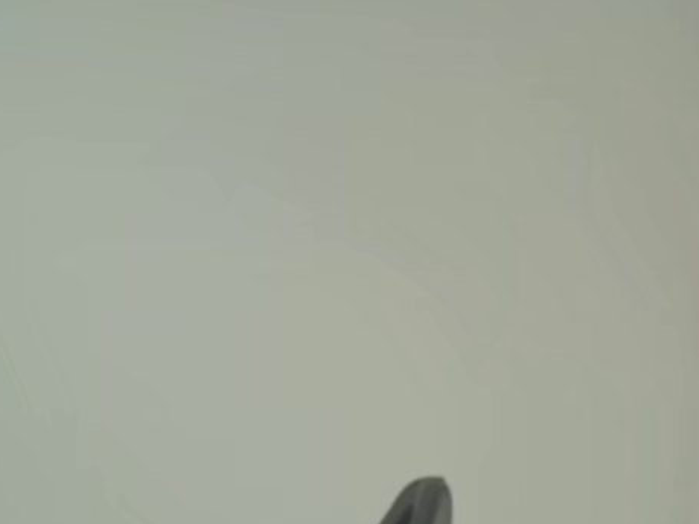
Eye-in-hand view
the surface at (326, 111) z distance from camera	25.1in.
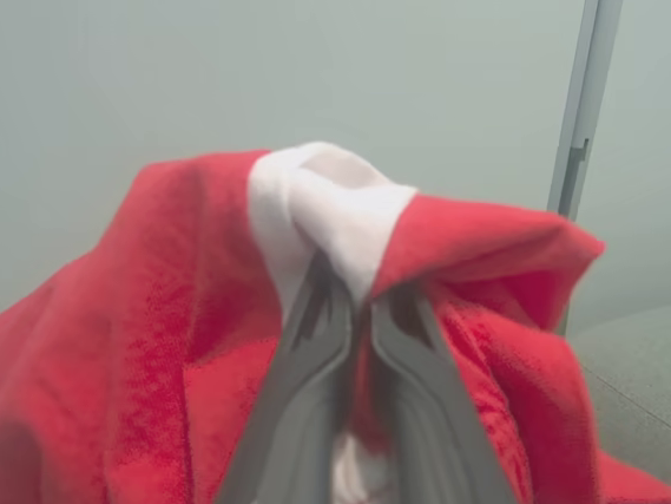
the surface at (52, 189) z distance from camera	22.4in.
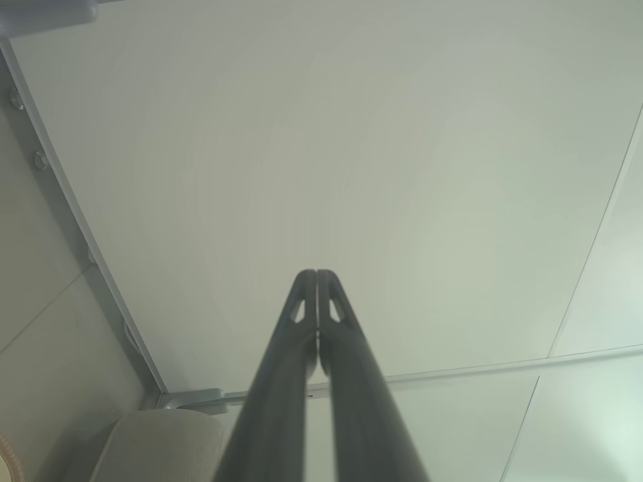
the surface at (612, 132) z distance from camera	25.4in.
